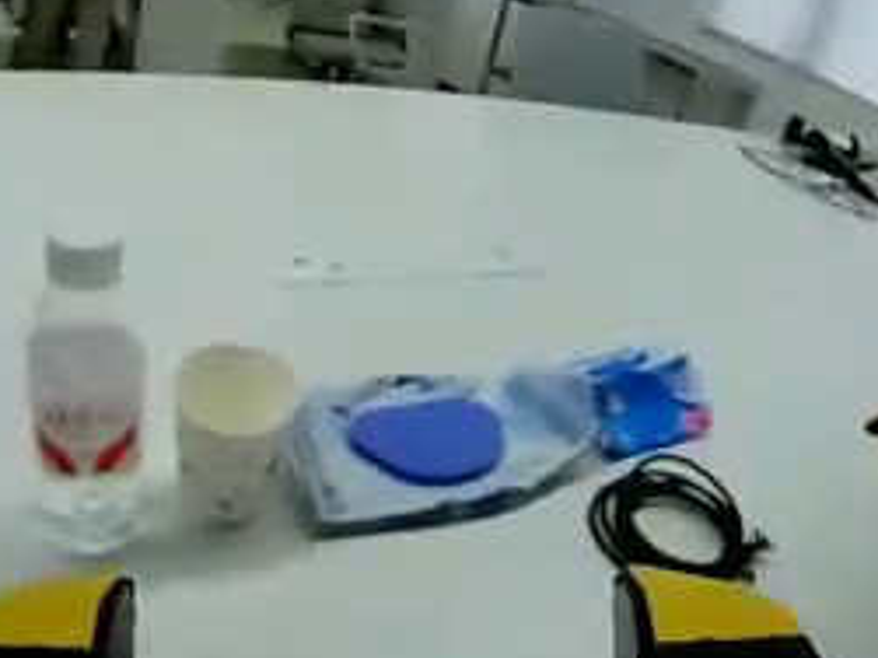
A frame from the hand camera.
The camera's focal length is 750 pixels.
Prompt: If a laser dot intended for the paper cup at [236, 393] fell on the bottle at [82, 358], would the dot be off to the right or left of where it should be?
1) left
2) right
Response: 1)

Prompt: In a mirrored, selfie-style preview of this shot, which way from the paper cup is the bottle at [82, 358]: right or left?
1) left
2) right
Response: 2)

